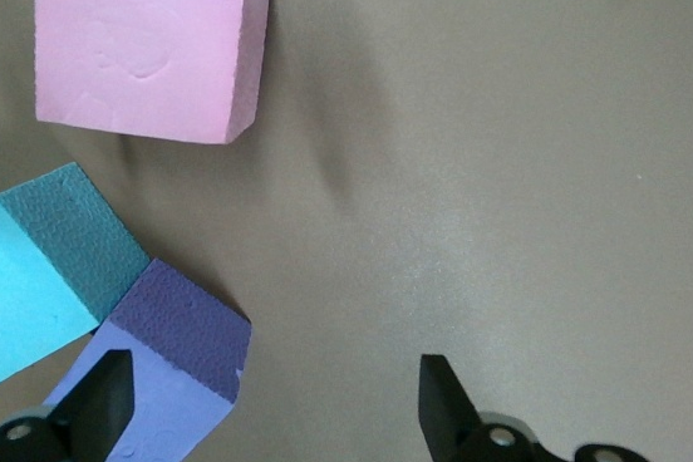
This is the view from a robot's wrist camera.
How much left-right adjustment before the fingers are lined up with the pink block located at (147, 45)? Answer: 3.9 centimetres to the left.
